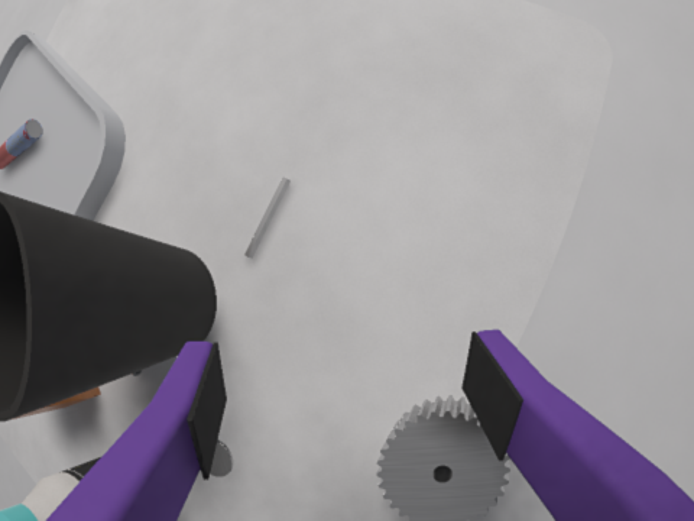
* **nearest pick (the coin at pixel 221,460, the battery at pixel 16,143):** the coin
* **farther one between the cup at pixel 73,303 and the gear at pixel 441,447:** the gear
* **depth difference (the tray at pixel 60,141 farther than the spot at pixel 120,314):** 4.7 inches
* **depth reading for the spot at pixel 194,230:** 8.1 inches
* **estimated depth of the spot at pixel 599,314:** 5.9 inches
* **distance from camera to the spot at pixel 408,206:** 6.9 inches
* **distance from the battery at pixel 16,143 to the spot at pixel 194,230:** 8.0 inches
